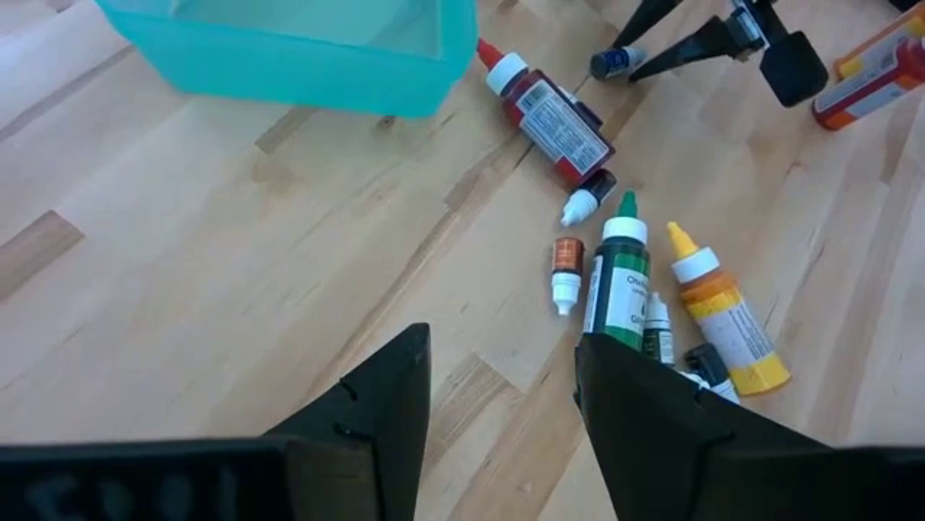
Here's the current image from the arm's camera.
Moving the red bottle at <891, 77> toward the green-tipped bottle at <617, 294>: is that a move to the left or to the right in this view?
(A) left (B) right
A
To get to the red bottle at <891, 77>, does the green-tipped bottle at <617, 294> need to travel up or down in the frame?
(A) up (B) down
A
